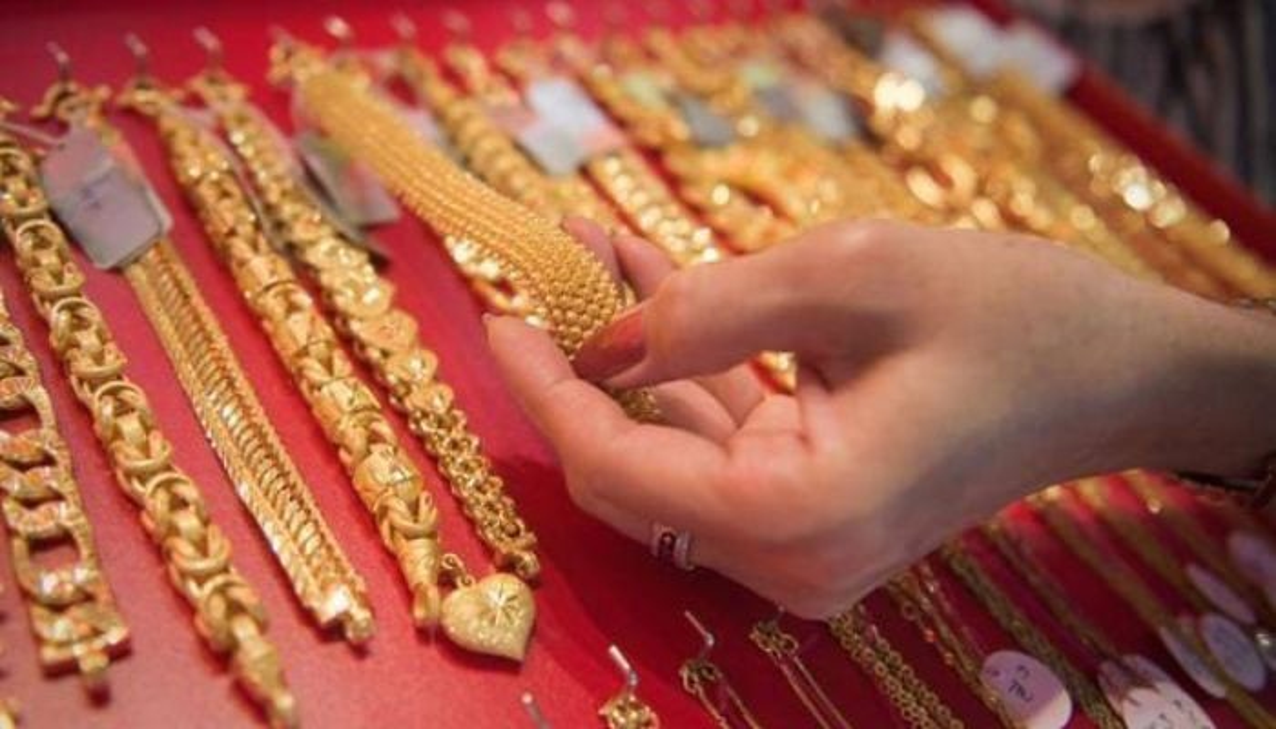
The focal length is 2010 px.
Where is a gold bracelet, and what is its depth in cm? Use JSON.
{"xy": [143, 441], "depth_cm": 44.3}
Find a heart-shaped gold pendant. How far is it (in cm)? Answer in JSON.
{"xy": [491, 616], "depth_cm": 43.8}
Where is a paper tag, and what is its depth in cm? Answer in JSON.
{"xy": [102, 199], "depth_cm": 49.6}
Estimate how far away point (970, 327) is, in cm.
40.9
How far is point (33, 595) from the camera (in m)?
0.416
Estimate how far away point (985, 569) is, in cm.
51.4
